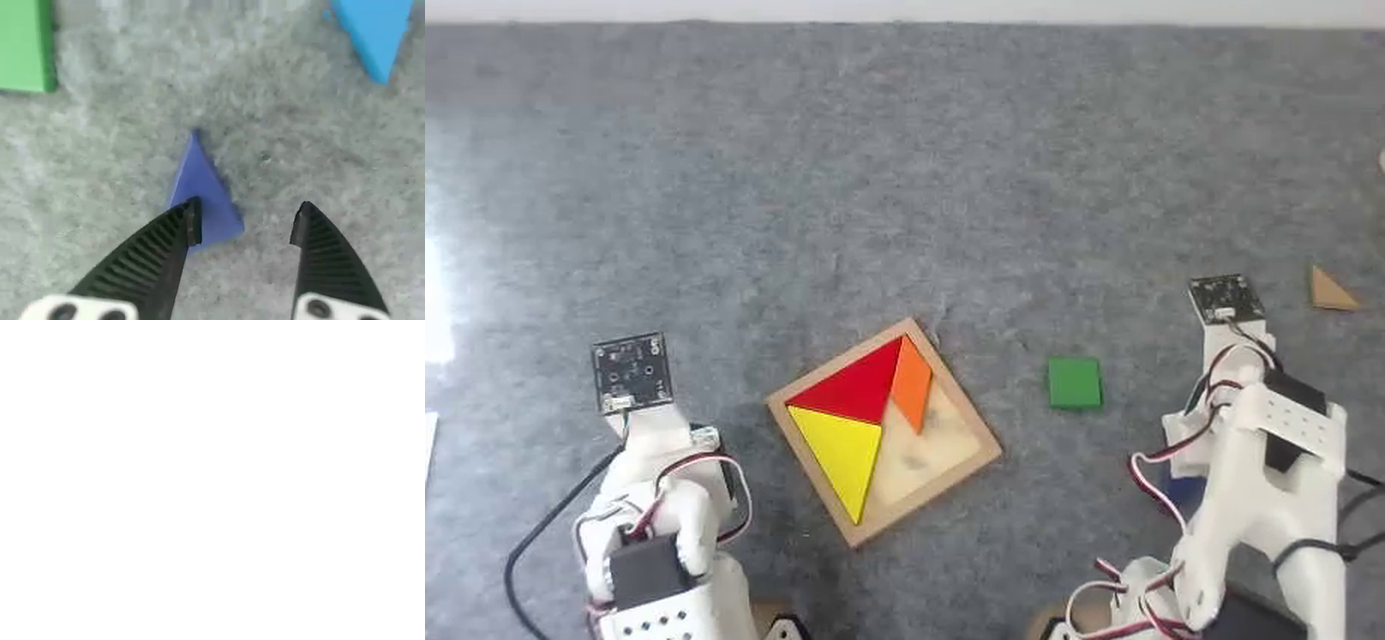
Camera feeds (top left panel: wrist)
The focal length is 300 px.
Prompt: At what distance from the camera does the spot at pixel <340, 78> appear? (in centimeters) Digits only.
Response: 11.0

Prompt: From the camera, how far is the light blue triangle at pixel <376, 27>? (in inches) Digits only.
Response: 3.7

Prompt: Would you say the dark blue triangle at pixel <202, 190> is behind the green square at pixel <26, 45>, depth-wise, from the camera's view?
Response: yes

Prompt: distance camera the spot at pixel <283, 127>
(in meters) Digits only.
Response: 0.117

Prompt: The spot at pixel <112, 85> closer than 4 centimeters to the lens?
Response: no

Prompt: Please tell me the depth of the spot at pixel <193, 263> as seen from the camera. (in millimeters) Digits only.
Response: 142

